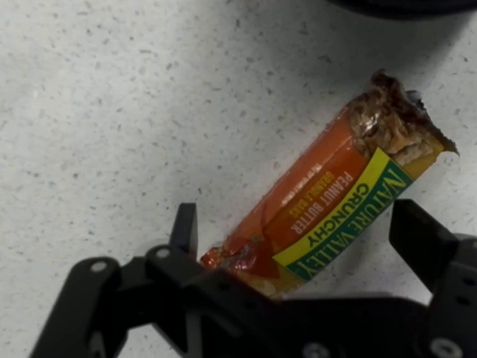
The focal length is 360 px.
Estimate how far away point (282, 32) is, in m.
0.16
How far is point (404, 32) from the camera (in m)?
0.16
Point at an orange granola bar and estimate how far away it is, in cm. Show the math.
Position in the image: (322, 198)
Edges: (293, 163), (363, 229)
Span in pixels = √((363 − 293)² + (229 − 163)²) = 96 px
True span ≈ 4.3 cm
Distance from the camera = focal length × true span / span in pixels = 360 × 4.3 / 96 = 16.1 cm
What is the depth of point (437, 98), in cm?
17.4
